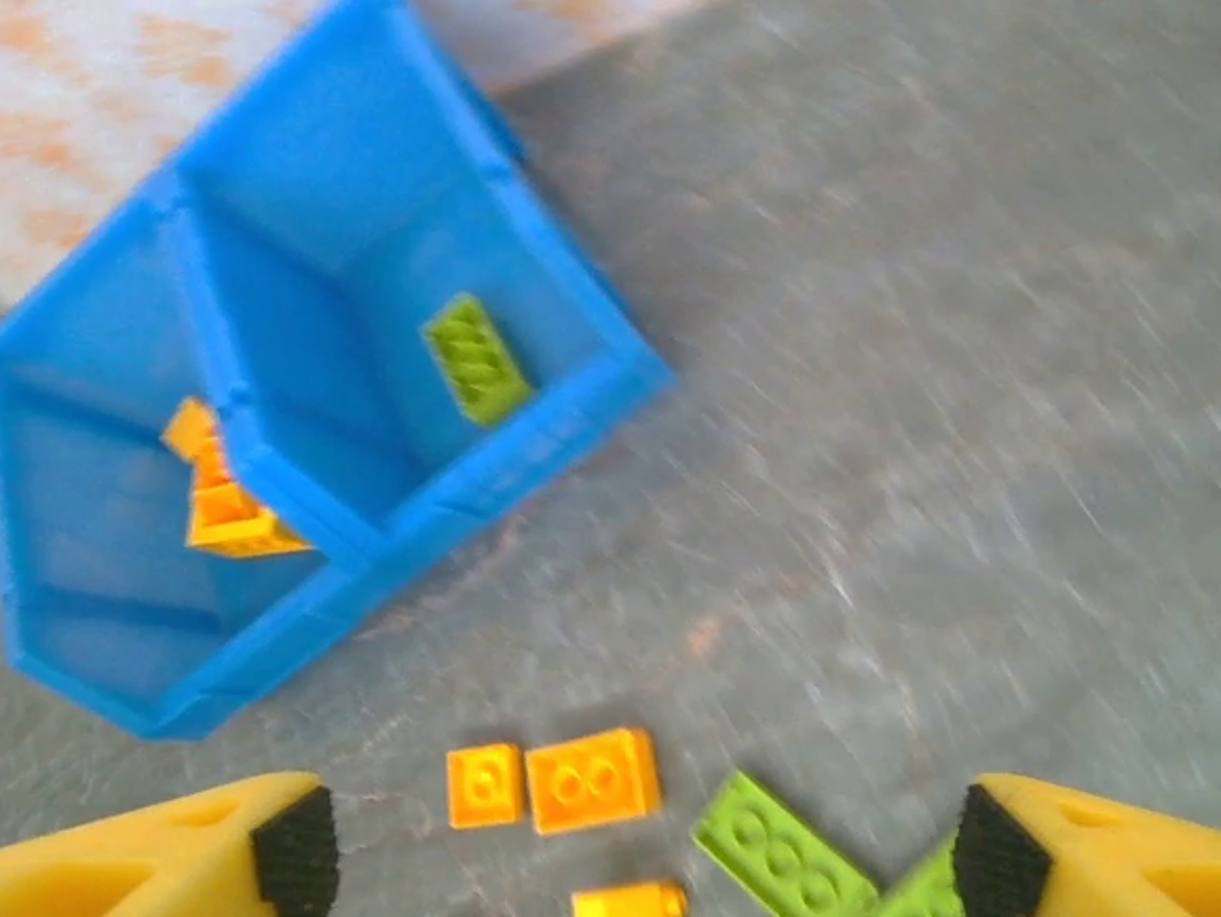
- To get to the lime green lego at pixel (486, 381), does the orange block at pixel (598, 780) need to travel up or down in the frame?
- Up.
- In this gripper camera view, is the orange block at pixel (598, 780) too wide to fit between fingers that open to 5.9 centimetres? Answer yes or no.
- No.
